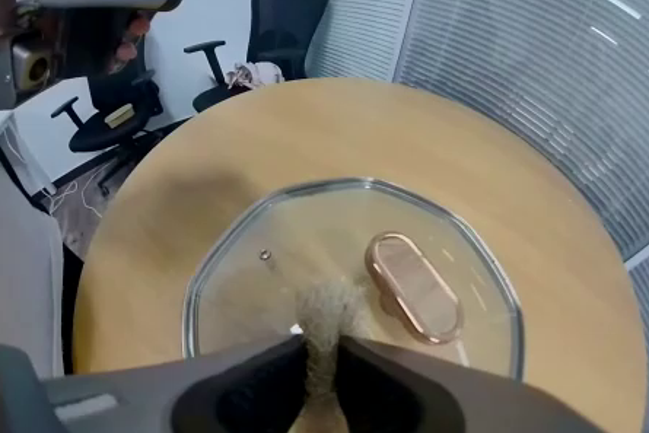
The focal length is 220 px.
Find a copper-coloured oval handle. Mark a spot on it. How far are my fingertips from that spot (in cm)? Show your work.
Where the fingertips would meet: pixel (312, 330), depth ≈ 10.7 cm
Copper-coloured oval handle: pixel (414, 287), depth ≈ 11.5 cm
Forward = object depth − fingertip depth = 11.5 − 10.7 = 0.8 cm
Right of the fingertips ≈ 5.6 cm
Down from the fingertips ≈ -1.9 cm
Distance = √(forward² + right² + down²) = √(0.8² + 5.6² + (-1.9)²) = 6.0 cm
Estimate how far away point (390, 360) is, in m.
0.08
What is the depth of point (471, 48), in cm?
52.4
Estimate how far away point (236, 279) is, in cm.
17.9
